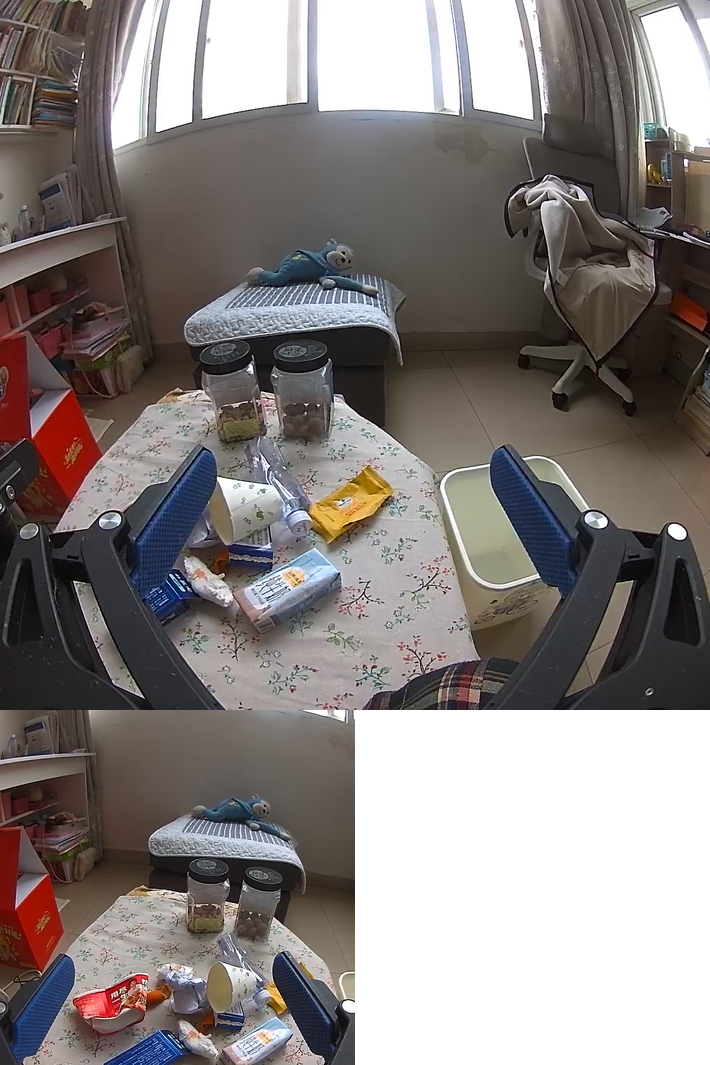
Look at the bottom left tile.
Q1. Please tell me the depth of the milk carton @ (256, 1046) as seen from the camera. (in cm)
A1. 30.8

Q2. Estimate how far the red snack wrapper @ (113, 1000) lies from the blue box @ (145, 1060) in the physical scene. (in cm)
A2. 12.7

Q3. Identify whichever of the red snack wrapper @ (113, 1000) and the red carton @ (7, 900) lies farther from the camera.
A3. red carton

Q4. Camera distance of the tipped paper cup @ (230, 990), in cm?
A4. 35.0

